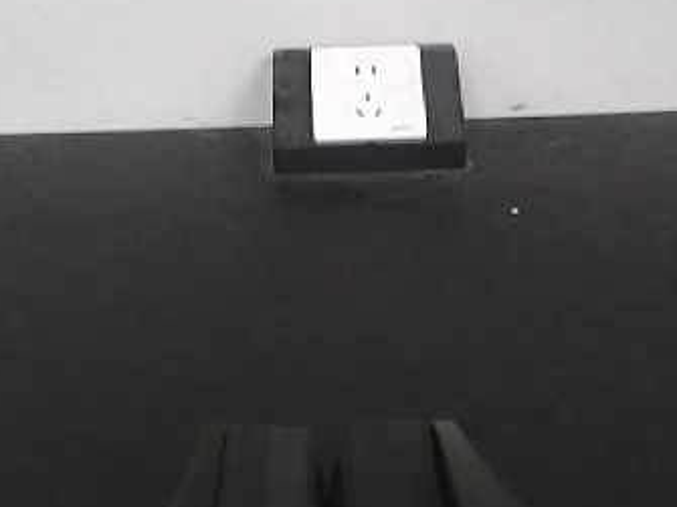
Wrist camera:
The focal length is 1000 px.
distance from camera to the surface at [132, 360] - 57 centimetres
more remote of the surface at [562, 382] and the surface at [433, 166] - The surface at [433, 166]
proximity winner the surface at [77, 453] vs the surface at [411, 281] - The surface at [77, 453]
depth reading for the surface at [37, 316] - 61 centimetres
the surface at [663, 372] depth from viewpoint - 55 centimetres
